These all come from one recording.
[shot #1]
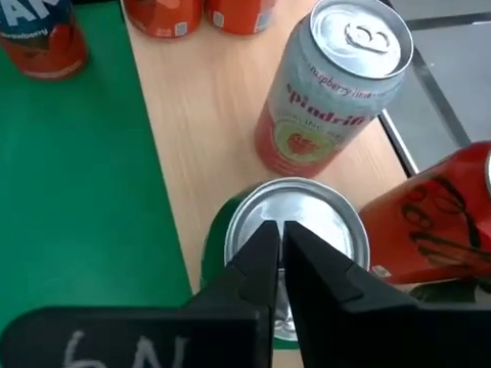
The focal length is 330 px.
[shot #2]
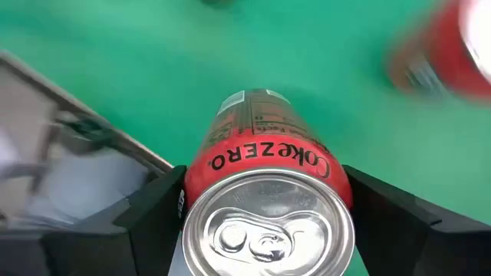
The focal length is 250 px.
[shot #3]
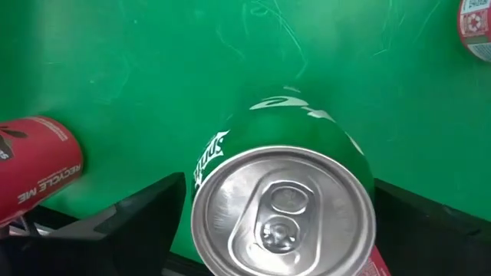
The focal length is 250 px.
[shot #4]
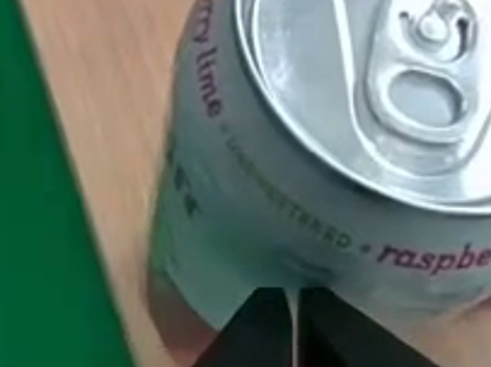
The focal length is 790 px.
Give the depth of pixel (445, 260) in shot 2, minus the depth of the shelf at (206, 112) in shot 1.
-21.4 centimetres
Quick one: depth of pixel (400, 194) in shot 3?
8.2 centimetres
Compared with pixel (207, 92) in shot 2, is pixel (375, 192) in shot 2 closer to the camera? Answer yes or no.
yes
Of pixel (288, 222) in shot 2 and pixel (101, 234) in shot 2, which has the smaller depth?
pixel (101, 234) in shot 2
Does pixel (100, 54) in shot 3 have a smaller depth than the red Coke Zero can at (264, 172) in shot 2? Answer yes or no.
no
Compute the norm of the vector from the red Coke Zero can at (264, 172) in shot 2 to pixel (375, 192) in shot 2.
3.8 centimetres
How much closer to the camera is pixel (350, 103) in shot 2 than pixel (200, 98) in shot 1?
4.9 centimetres
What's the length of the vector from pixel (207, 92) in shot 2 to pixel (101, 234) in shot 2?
22.7 centimetres
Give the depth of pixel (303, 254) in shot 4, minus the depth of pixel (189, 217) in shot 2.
3.2 centimetres
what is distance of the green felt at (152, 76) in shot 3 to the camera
18.4 centimetres
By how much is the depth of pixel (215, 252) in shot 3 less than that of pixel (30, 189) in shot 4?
18.1 centimetres
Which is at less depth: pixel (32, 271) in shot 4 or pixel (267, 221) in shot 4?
pixel (267, 221) in shot 4
